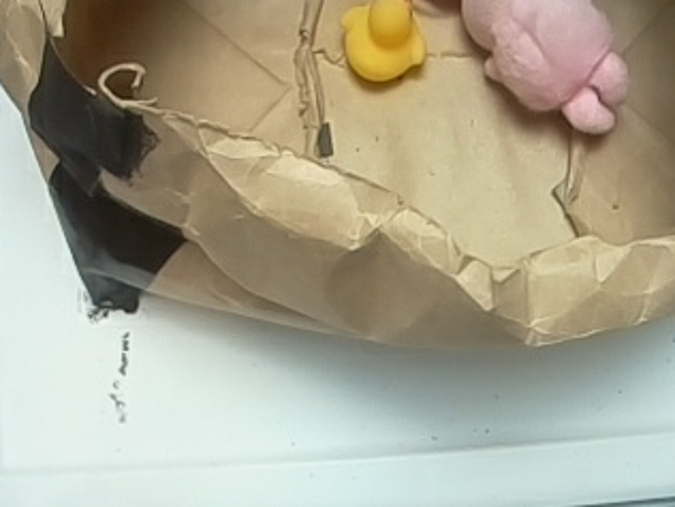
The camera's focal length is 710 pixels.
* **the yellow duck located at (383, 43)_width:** 3 cm
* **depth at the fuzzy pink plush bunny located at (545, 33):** 25 cm
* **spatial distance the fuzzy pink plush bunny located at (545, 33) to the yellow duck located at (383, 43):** 6 cm
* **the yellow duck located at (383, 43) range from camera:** 27 cm
